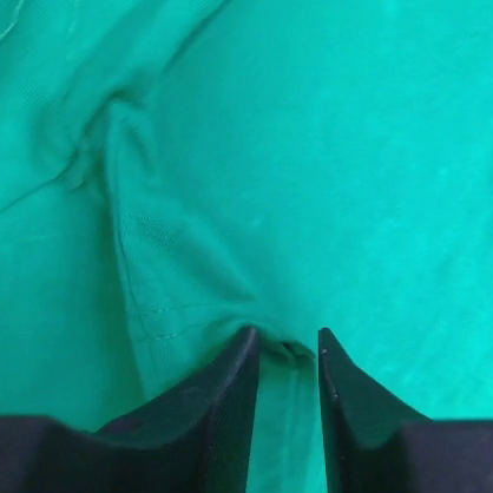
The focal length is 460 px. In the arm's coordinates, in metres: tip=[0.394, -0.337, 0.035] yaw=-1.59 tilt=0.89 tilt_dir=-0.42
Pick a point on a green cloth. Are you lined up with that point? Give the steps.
Green cloth: at (434, 176)
Spot straight below the gripper: (271, 323)
Error right in the picture ~ 0.071 m
Error up in the picture ~ 0.054 m
Picture right, in the arm's axes = (cos(yaw), sin(yaw)) = (cos(-1.59), sin(-1.59)) = (-0.019, -1.000)
Picture up, in the arm's axes = (-sin(yaw), cos(yaw)) = (1.000, -0.019)
Move = error right * picture right + error up * picture up = 0.071 * (-0.019, -1.000) + 0.054 * (1.000, -0.019) = (0.053, -0.072) m
Target = tip + move = (0.394, -0.337) + (0.053, -0.072) = (0.447, -0.409) m
Length of the move = sqrt(0.053**2 + (-0.072)**2) = 0.089 m
Lined up (within 0.02 m)? 0.089 >= 0.02, so no
